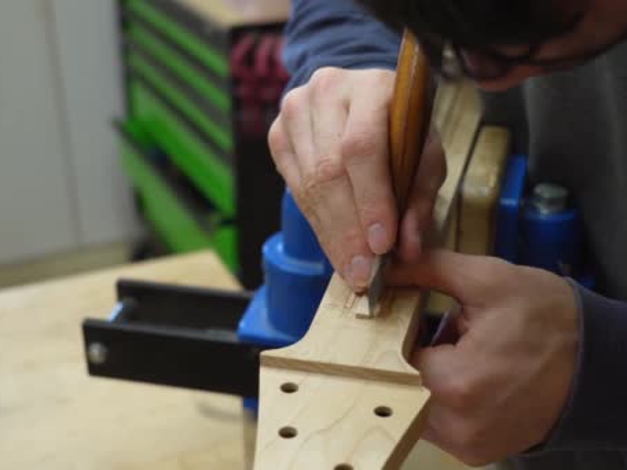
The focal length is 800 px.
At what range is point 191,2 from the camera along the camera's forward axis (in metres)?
1.53

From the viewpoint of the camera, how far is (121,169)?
2.12 metres

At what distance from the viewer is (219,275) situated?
103cm

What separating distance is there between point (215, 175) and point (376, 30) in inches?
35.6

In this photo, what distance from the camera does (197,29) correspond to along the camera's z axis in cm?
148

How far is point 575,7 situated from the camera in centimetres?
38

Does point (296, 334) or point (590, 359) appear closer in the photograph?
point (590, 359)

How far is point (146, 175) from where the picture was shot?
1879 mm

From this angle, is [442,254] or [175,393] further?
[175,393]

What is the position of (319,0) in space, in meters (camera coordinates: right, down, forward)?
(0.01, -0.23, 0.77)

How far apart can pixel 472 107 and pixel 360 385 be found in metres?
0.41

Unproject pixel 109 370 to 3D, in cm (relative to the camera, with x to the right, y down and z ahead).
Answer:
(-18, 12, 69)

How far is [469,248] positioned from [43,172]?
1597 millimetres

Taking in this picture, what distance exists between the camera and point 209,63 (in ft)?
4.80

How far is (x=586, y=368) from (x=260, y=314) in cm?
28

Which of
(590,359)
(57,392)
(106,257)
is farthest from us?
(106,257)

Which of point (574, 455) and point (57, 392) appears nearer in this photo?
point (574, 455)

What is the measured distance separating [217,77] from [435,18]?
111cm

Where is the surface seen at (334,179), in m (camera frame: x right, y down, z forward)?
(0.01, -0.04, 0.55)

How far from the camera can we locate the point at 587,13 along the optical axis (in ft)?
1.26

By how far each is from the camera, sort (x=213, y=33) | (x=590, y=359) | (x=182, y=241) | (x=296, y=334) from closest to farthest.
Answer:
(x=590, y=359)
(x=296, y=334)
(x=213, y=33)
(x=182, y=241)

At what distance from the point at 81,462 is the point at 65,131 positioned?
1.40 m

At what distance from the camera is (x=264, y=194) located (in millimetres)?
1507
